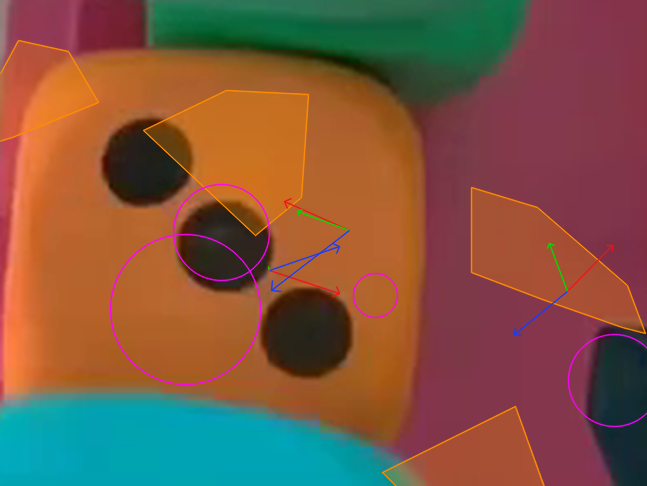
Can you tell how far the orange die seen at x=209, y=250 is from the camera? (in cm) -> 20.0
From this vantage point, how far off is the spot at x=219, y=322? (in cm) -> 19.9
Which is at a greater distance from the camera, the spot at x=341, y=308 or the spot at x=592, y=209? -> spot at x=592, y=209
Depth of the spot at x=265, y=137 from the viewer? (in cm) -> 20.4
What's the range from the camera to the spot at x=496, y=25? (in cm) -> 22.2
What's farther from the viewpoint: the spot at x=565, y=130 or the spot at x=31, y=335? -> spot at x=565, y=130
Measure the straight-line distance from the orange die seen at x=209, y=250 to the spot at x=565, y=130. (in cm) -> 13.4
